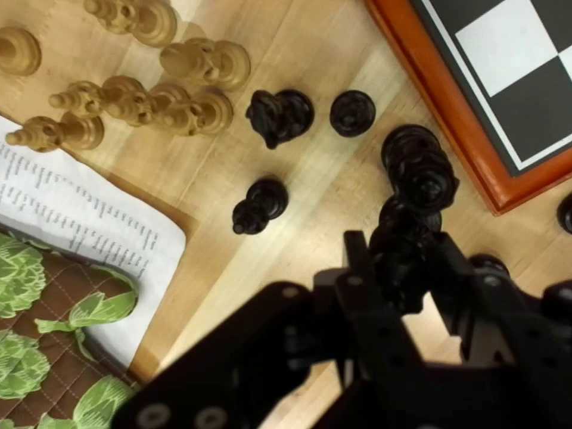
From the viewpoint of this photo, the surface at (357, 127) is 0.219 m away.
Comparing how far the surface at (434, 159) and the surface at (317, 394) are from the camera, the farther is the surface at (317, 394).
The Euclidean distance from the surface at (128, 376) to the surface at (142, 204) measures 0.149 m.
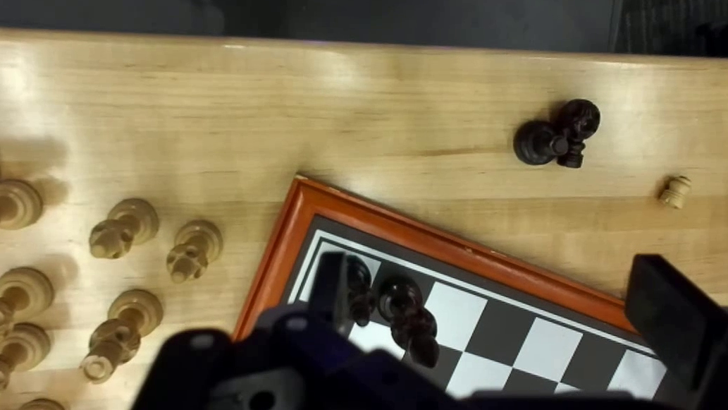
From the viewpoint of this photo, the surface at (235, 195) is 0.328 m away.
The Euclidean distance from the surface at (209, 30) to the surface at (428, 62) measures 0.798 m.
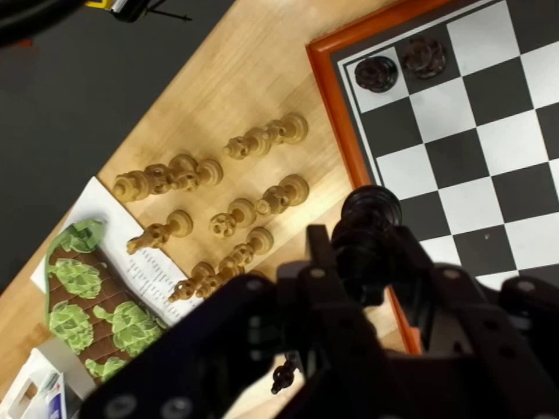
From the viewpoint of this photo, the surface at (544, 166) is 0.316 m away.
The Euclidean distance from the surface at (488, 270) to the surface at (65, 82) measures 1.769 m.
